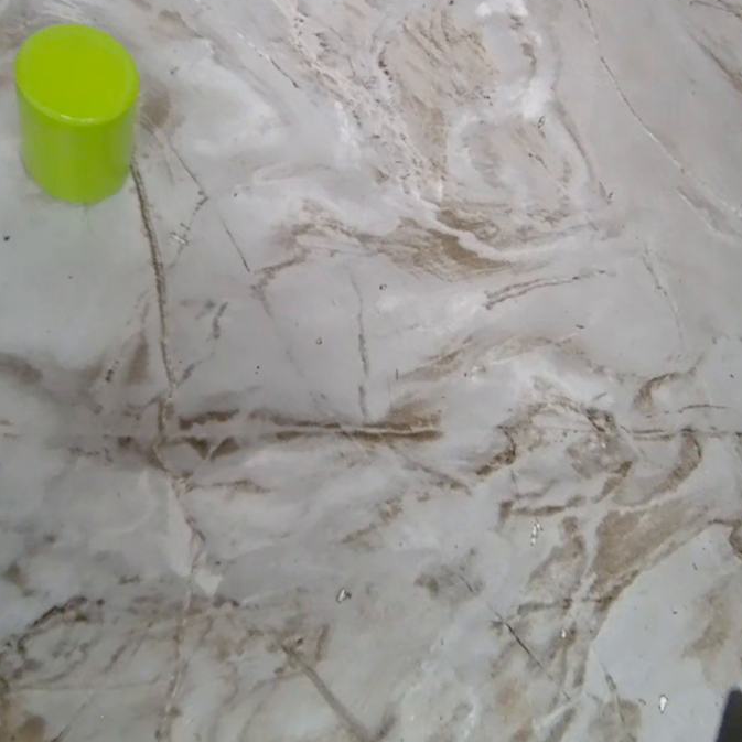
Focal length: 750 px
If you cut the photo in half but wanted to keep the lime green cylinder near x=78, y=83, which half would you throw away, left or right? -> right
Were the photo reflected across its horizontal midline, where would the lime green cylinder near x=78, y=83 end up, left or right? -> left
